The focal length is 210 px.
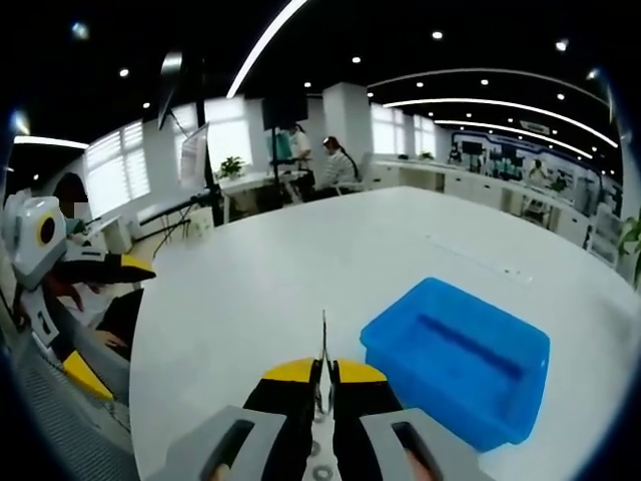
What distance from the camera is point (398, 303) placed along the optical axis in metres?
0.19

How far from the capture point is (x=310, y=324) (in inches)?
9.54

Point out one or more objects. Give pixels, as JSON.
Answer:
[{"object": "tweezers", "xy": [325, 345]}]

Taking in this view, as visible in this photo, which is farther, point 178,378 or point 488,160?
point 488,160

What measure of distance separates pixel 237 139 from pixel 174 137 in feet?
4.61

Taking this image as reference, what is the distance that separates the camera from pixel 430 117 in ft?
15.53

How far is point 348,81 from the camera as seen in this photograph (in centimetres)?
316.2

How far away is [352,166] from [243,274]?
2.16 meters

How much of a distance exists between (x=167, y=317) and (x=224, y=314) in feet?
0.34

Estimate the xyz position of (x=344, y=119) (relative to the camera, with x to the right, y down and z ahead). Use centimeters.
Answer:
(40.9, -269.1, 353.0)

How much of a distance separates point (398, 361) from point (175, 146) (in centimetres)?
468.8

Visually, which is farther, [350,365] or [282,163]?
[282,163]

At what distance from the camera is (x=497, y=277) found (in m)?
0.28

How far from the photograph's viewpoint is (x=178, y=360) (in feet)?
0.61

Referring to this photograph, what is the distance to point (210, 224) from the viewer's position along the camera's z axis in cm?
53.9

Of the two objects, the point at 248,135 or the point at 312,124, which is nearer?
the point at 248,135

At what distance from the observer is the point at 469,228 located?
0.48 meters

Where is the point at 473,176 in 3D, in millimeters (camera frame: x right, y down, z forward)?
(1781, -945, 1920)
